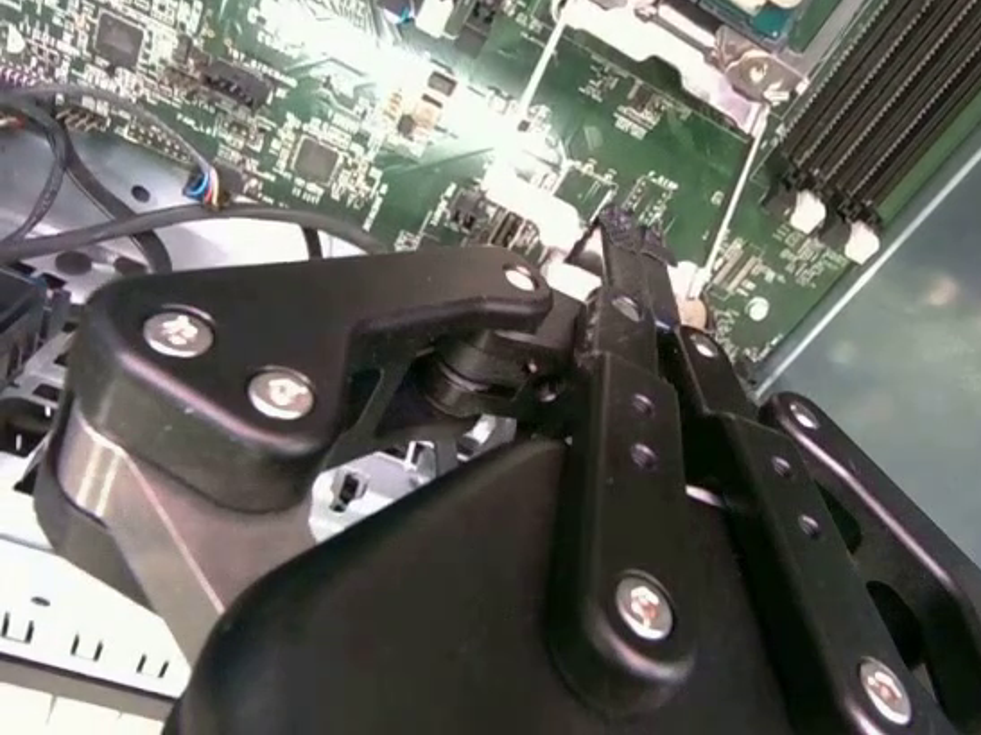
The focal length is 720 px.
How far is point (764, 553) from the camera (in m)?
0.08
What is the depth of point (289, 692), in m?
0.05
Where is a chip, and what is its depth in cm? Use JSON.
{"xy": [117, 43], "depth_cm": 19.1}
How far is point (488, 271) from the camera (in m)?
0.11
